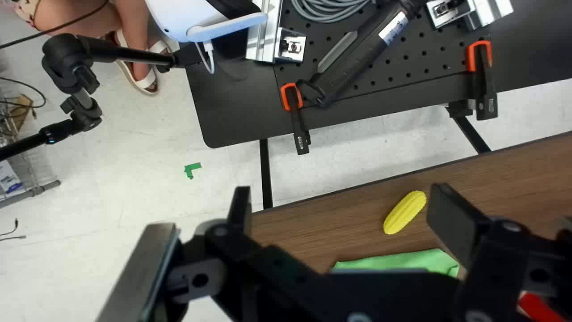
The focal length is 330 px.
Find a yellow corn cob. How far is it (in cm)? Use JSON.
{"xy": [405, 212], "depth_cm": 58.7}
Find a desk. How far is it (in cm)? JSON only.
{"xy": [339, 239], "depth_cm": 61.7}
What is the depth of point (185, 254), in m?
0.11
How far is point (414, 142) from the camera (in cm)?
131.9
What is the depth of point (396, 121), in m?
1.31
